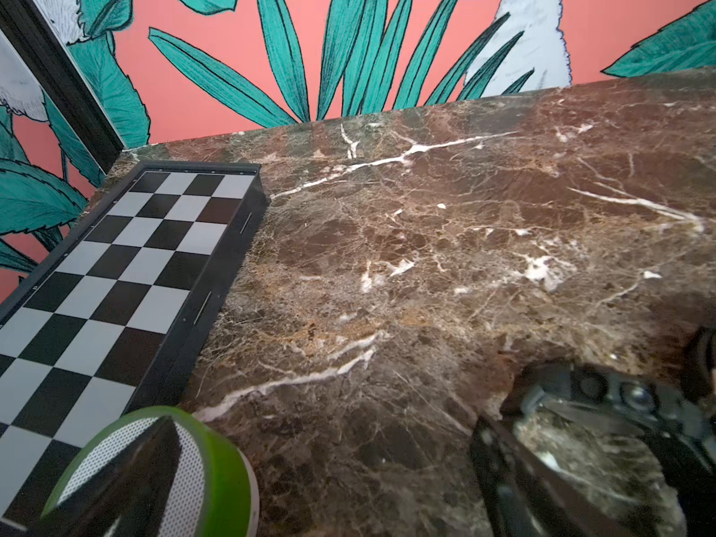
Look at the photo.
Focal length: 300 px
<question>the depth at the spot at (187, 493)? Answer in millimetres. Return JSON.</question>
<answer>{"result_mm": 94}</answer>
<question>Given the spot at (365, 249) and the spot at (492, 177), return the one farther from the camera. Return JSON.</question>
<answer>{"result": "spot at (492, 177)"}</answer>
<question>If you measured from the camera, would the spot at (524, 321) or the spot at (510, 53) be closer? Return JSON.</question>
<answer>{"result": "spot at (524, 321)"}</answer>
<question>i need the depth for the spot at (179, 513)
Answer in millimetres. Return JSON.</question>
<answer>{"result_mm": 90}</answer>
<question>Tell me the distance from the viewpoint to the spot at (600, 31). Answer in millimetres. Return JSON.</question>
<answer>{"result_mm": 392}</answer>
<question>Straight-line distance, the spot at (600, 31) to the spot at (179, 513)? Answer in millimetres. Return JSON.</question>
<answer>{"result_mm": 569}</answer>
